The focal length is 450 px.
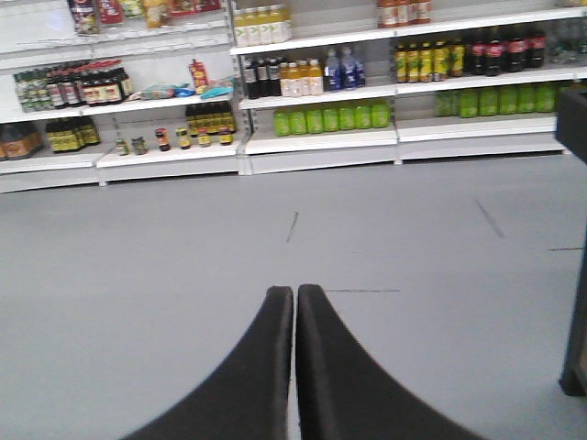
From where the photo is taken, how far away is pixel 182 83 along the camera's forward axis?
2918 millimetres

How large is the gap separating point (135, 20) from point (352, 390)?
3.09 metres

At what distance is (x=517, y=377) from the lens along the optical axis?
1.21 metres

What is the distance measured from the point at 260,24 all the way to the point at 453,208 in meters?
1.39

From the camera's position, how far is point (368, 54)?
2.72 meters

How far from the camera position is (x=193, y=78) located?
284.3cm

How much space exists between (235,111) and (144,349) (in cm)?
183.0

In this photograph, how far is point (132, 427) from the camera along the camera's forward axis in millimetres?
1215

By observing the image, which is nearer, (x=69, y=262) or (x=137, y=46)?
(x=69, y=262)

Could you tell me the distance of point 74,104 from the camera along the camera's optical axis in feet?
9.20

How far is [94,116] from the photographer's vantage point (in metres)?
3.08

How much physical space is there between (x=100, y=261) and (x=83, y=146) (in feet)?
4.46

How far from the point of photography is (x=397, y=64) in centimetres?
251.8

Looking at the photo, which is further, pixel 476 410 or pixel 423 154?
pixel 423 154

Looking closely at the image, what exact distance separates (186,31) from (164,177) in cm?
90.2

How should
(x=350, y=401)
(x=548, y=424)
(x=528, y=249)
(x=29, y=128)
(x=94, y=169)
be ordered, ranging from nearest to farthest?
(x=350, y=401)
(x=548, y=424)
(x=528, y=249)
(x=94, y=169)
(x=29, y=128)

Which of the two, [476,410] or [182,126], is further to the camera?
[182,126]

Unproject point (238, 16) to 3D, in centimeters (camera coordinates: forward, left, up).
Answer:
(244.8, 28.1, 101.9)

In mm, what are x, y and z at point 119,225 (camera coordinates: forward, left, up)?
(2340, 879, -95)

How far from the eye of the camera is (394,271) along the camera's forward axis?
169.0cm

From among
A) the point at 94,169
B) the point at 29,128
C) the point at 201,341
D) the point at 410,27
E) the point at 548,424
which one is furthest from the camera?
the point at 29,128

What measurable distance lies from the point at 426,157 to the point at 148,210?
5.115 ft

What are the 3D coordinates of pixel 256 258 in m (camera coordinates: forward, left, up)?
(1.886, 0.146, -0.219)
